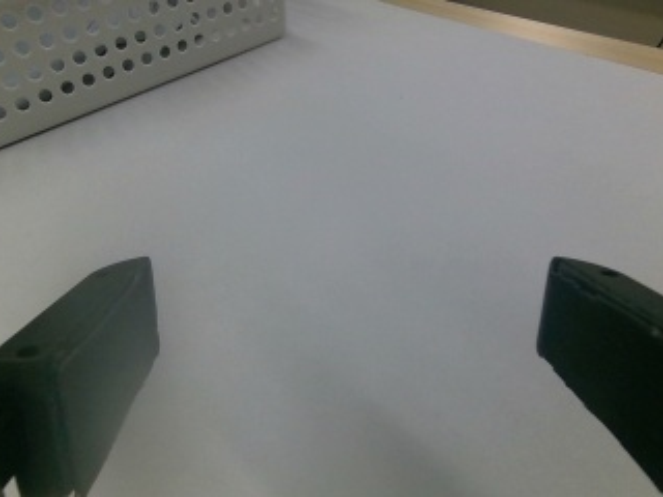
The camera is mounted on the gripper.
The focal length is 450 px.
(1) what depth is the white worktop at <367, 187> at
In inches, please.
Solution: 9.6 in.
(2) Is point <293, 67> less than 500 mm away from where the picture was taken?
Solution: Yep.
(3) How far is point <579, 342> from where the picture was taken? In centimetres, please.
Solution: 8.7 cm.
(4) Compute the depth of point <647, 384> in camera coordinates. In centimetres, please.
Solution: 7.2 cm.
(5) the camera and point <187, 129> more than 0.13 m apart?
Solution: Yep.
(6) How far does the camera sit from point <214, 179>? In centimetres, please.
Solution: 25.3 cm.
